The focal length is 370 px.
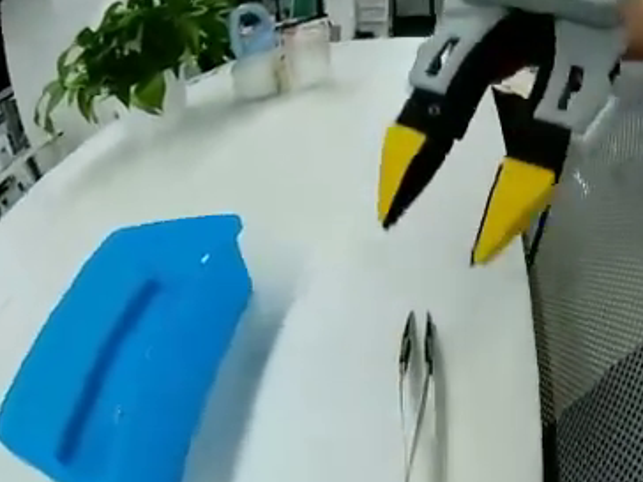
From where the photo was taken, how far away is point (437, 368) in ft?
0.547

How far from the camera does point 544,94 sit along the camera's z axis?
12.5 cm

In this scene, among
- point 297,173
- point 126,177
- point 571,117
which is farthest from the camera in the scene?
point 126,177

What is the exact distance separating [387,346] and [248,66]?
645mm

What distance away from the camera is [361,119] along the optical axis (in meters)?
0.483

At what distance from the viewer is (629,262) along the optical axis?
0.509 ft

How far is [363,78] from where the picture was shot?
70.9cm

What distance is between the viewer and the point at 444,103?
0.154 meters

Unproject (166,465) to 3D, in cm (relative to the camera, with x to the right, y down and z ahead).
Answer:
(-7.7, 9.4, 13.8)

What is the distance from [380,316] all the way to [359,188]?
0.151 metres

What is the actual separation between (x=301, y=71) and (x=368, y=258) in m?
0.528

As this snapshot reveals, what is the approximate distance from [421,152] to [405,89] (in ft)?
1.638

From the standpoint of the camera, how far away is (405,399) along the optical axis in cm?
15.7

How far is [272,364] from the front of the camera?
19.0cm

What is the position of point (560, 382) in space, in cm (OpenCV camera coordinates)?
(13.3, 7.5, 16.5)

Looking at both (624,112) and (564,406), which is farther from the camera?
(624,112)
